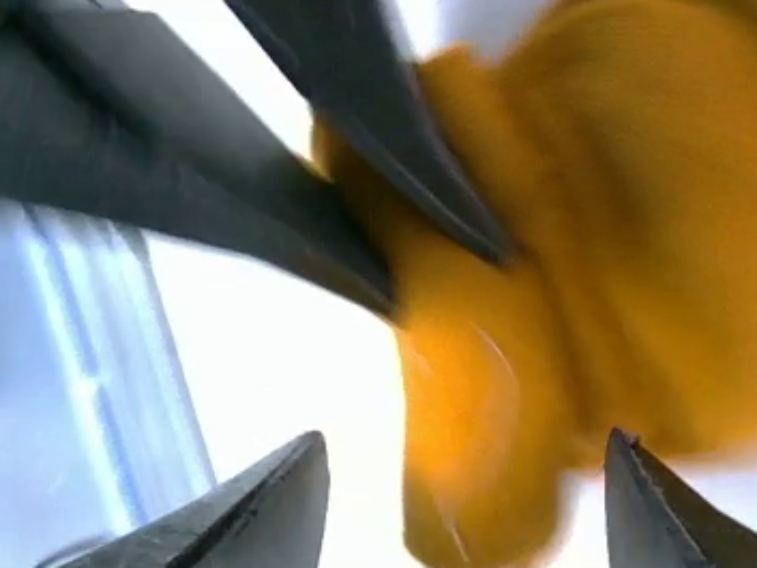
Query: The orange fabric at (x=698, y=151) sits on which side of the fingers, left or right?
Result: right
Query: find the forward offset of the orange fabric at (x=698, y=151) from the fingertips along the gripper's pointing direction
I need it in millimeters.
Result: about 33 millimeters
